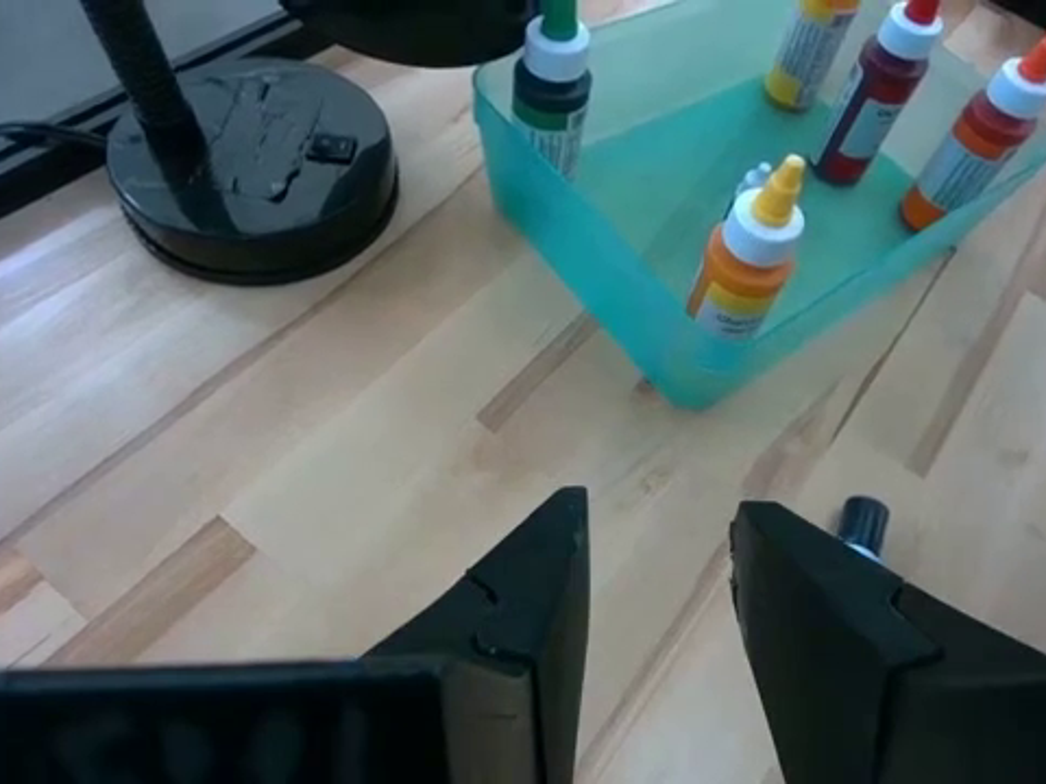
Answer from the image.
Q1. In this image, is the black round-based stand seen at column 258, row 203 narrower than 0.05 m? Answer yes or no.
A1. No

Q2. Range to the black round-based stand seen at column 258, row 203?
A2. Around 0.31 m

